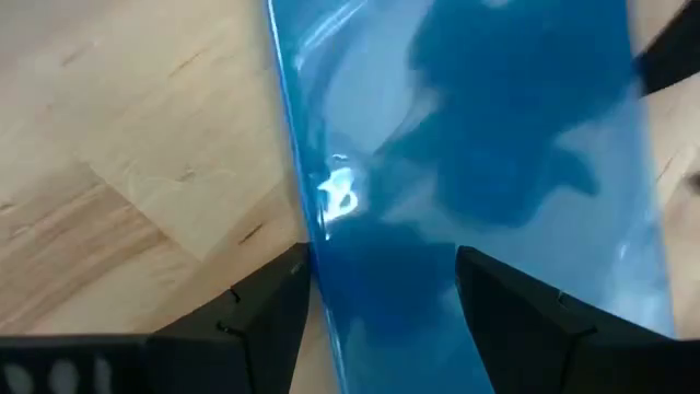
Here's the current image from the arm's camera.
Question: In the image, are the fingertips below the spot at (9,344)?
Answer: No.

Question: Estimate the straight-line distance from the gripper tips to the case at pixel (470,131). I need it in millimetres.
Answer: 57 millimetres, roughly.

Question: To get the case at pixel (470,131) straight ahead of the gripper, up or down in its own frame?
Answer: Move up.

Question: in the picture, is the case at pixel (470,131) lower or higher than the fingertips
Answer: In the picture, the case at pixel (470,131) appears higher than the fingertips.

